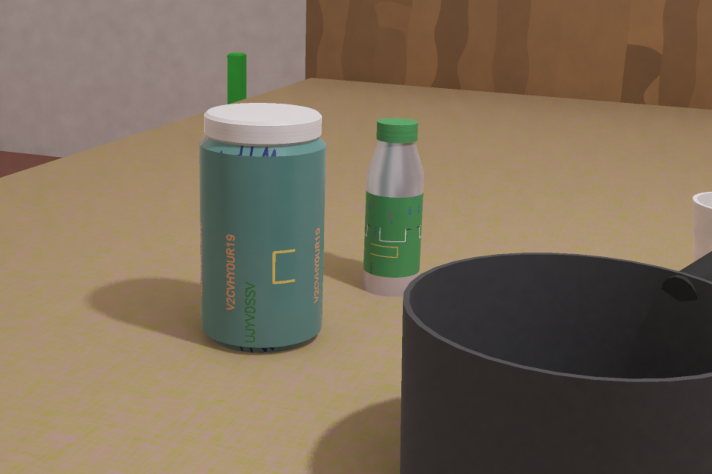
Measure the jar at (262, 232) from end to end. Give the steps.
True span ≈ 15.9 cm
Edges: (262, 103), (262, 352)
Apparent span = 352 - 103 = 249 px
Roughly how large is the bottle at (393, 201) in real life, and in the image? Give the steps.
True span ≈ 13.1 cm
Edges: (390, 296), (397, 118)
Apparent span = √((397 - 390)² + (296 - 118)²) = 178 px
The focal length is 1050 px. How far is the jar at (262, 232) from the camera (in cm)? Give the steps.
Depth = focal length × true span / apparent span = 1050 × 15.9 / 249 = 67.0 cm
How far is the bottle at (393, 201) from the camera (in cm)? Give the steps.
Depth = focal length × true span / apparent span = 1050 × 13.1 / 178 = 77.3 cm
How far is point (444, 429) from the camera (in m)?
0.455
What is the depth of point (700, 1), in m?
1.641
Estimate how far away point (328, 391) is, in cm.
61.8
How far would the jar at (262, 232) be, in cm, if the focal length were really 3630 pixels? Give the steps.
Depth = focal length × true span / apparent span = 3630 × 15.9 / 249 = 231.8 cm
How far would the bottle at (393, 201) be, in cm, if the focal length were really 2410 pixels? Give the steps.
Depth = focal length × true span / apparent span = 2410 × 13.1 / 178 = 177.4 cm
